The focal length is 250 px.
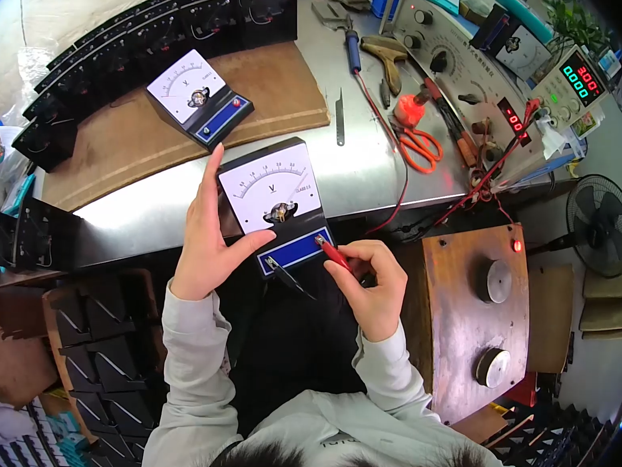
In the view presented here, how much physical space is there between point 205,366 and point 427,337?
1.318 ft

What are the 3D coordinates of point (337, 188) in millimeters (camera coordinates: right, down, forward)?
(36, -59, 322)

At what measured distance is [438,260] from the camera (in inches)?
17.10

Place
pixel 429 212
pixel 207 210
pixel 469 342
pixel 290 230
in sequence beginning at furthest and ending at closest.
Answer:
pixel 429 212 > pixel 469 342 > pixel 290 230 > pixel 207 210

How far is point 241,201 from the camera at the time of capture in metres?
0.243

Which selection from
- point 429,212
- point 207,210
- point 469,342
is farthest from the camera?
point 429,212

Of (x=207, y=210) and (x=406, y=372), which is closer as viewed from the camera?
(x=207, y=210)

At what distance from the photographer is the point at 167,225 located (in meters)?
0.288

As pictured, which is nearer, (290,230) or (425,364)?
(290,230)

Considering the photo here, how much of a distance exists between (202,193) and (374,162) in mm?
235

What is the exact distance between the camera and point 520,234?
1.581 feet

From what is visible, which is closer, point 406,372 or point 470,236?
point 406,372

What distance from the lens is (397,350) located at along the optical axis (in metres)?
0.274

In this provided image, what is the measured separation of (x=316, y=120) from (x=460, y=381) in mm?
590

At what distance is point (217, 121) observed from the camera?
0.304 m

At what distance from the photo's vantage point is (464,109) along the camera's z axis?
13.51 inches

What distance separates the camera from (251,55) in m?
0.362

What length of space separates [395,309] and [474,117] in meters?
0.356

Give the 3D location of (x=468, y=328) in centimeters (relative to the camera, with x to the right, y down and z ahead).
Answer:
(34.2, 20.0, 41.8)

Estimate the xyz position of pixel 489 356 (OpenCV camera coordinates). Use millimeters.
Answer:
(417, 277, 398)

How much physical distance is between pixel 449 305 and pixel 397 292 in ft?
0.866

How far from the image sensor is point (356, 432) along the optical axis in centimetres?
22.5

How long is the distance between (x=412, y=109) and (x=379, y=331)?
0.320 metres
